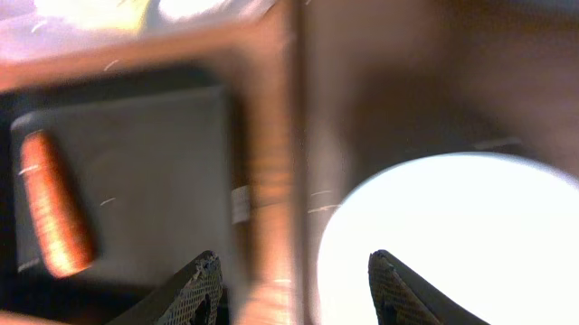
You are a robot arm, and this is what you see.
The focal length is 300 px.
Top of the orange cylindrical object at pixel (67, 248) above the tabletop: 1.1 inches
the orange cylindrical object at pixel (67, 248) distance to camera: 9.5 inches
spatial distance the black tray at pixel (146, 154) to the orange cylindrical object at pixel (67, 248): 4.1 inches
